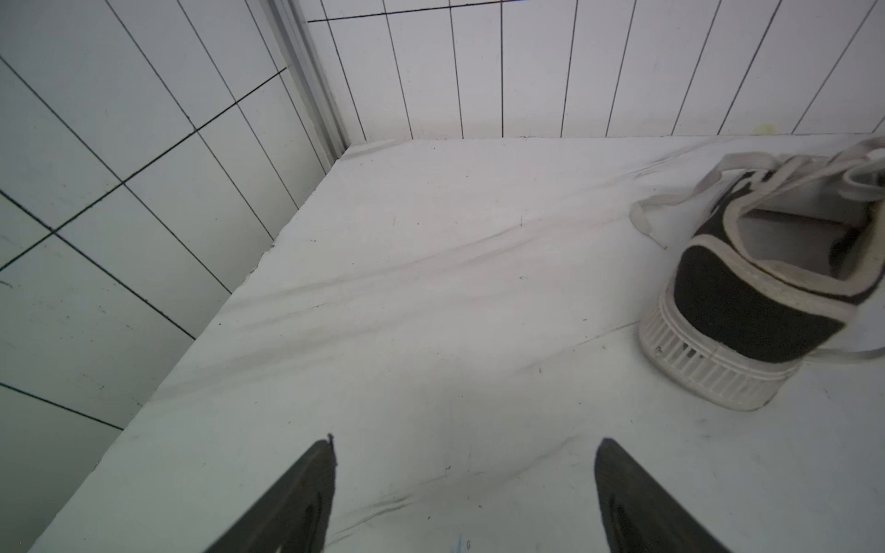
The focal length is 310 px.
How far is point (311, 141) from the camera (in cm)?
45.5
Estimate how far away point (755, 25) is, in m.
0.31
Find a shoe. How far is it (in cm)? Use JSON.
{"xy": [735, 327], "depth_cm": 15.3}
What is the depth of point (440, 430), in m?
0.19
